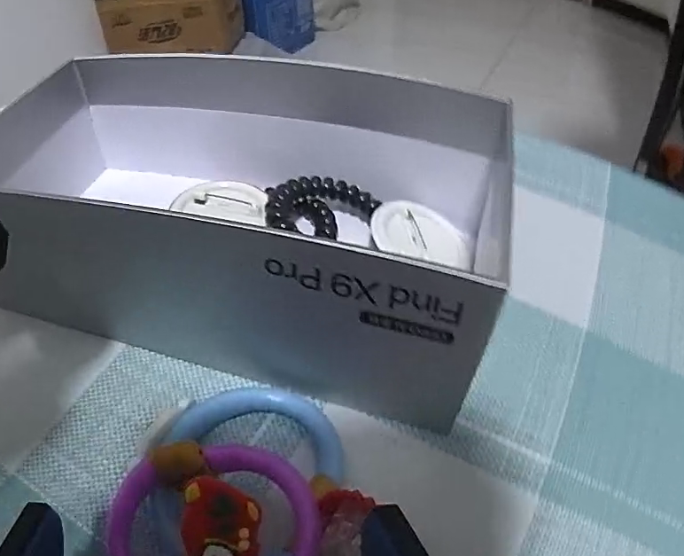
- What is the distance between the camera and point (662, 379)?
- 6.9 in
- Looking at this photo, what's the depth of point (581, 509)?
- 5.5 in
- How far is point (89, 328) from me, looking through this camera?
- 6.9 in
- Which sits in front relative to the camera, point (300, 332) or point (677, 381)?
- point (300, 332)
